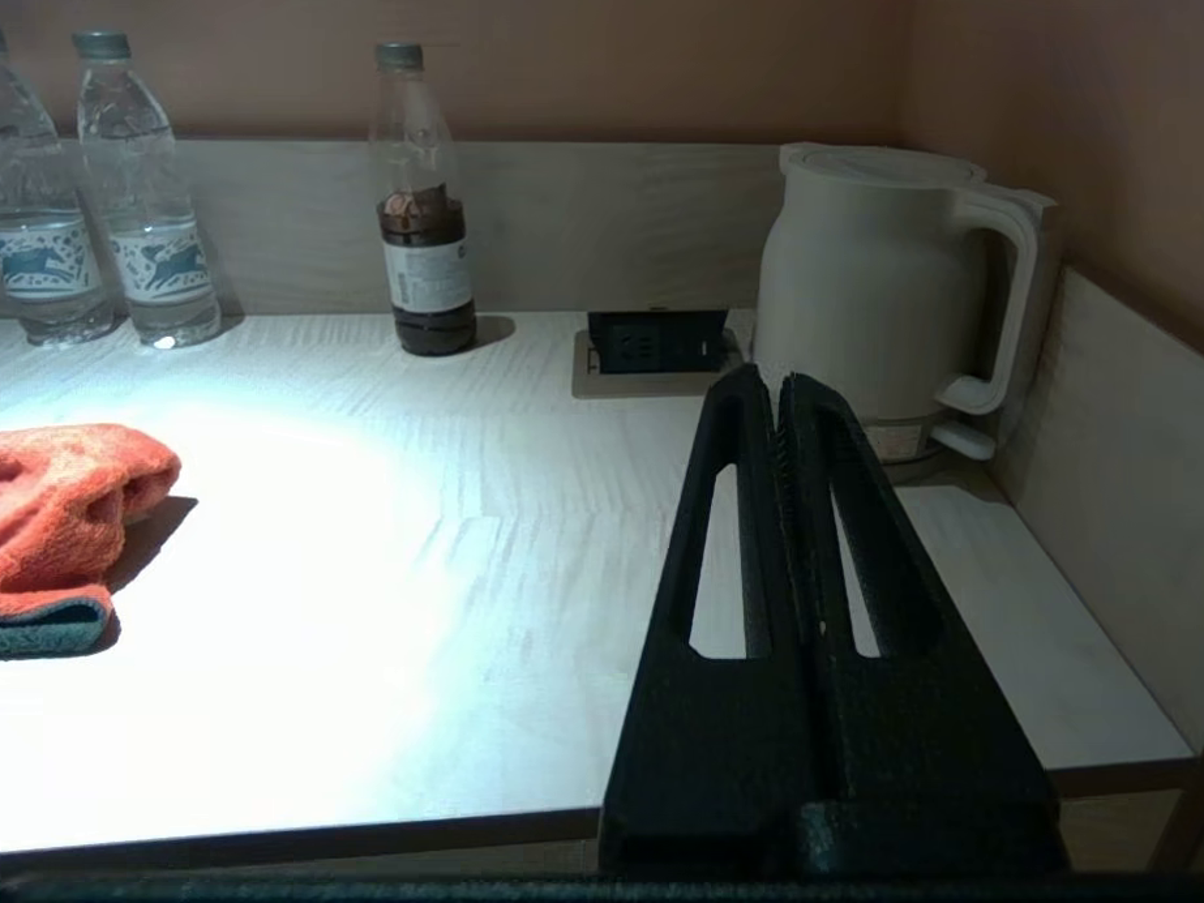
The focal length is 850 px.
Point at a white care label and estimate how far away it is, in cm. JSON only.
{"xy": [429, 285], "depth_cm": 65.3}
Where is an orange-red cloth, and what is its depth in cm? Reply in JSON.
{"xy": [29, 496], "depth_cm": 40.7}
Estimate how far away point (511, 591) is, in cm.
43.9
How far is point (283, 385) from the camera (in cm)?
63.1
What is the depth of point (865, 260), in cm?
47.3
